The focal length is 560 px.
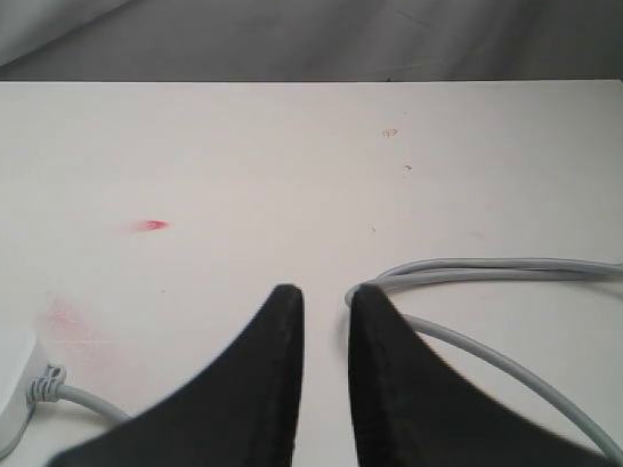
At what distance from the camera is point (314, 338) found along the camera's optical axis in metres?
0.349

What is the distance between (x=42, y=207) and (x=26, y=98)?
24.4 centimetres

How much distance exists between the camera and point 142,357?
338 mm

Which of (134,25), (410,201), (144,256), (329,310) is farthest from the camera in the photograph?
(134,25)

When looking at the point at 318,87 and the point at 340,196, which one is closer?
the point at 340,196

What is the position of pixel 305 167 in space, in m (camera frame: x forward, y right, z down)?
(0.511, -0.006, -0.061)

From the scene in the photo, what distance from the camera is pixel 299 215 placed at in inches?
17.76

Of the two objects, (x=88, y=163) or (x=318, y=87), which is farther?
(x=318, y=87)

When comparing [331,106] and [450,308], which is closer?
[450,308]

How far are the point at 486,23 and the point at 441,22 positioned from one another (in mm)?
74

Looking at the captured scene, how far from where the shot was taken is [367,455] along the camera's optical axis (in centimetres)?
9.4

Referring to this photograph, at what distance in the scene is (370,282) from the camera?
381 millimetres

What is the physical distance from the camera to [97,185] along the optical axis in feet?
1.608

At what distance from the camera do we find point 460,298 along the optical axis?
37.5 cm

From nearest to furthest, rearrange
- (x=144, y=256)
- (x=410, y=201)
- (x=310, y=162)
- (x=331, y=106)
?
(x=144, y=256)
(x=410, y=201)
(x=310, y=162)
(x=331, y=106)

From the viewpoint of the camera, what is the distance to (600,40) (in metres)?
0.897

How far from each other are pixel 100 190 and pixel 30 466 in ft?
0.824

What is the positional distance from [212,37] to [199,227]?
0.586 m

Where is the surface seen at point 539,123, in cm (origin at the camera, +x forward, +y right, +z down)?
(56.9, 23.3, -11.2)

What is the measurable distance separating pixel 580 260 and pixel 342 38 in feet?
2.135

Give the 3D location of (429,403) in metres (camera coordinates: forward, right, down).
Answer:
(0.073, 0.015, 0.021)

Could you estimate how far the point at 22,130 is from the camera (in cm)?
57.6

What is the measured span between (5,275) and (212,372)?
37.1cm
